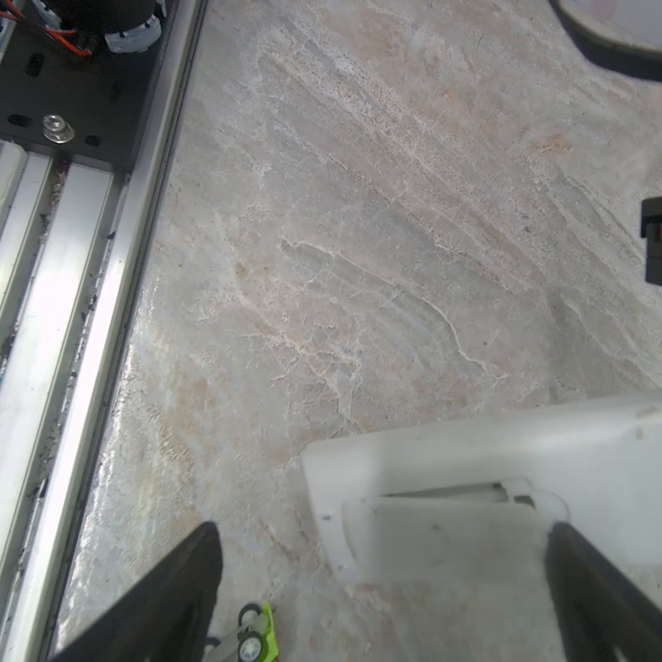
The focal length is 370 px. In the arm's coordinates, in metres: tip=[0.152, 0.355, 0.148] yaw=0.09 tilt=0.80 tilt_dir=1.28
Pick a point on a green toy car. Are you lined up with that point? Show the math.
Green toy car: pixel (255, 630)
Spot straight below the gripper: (351, 522)
Error right in the picture ≈ -0.019 m
Error up in the picture ≈ -0.058 m
Picture right, in the arm's axes = (cos(yaw), sin(yaw)) = (cos(0.09), sin(0.09)) = (0.996, 0.090)
Picture up, in the arm's axes = (-sin(yaw), cos(yaw)) = (-0.090, 0.996)
Move = error right × picture right + error up × picture up = -0.019 × (0.996, 0.090) + (-0.058) × (-0.090, 0.996) = (-0.014, -0.059) m
New position = tip + move = (0.152, 0.355) + (-0.014, -0.059) = (0.138, 0.296) m
Distance to move = √((-0.014)² + (-0.059)²) = 0.061 m
Lined up (within 0.02 m)? 0.061 ≥ 0.02, so no
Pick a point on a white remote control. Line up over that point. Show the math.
White remote control: pixel (570, 458)
Spot straight below the gripper: (351, 522)
Error right in the picture ≈ 0.053 m
Error up in the picture ≈ 0.018 m
Picture right, in the arm's axes = (cos(yaw), sin(yaw)) = (cos(0.09), sin(0.09)) = (0.996, 0.090)
Picture up, in the arm's axes = (-sin(yaw), cos(yaw)) = (-0.090, 0.996)
Move = error right × picture right + error up × picture up = 0.053 × (0.996, 0.090) + 0.018 × (-0.090, 0.996) = (0.051, 0.023) m
New position = tip + move = (0.152, 0.355) + (0.051, 0.023) = (0.203, 0.378) m
Distance to move = √(0.051² + 0.023²) = 0.056 m
Lined up before moving (within 0.02 m)? 0.056 ≥ 0.02, so no
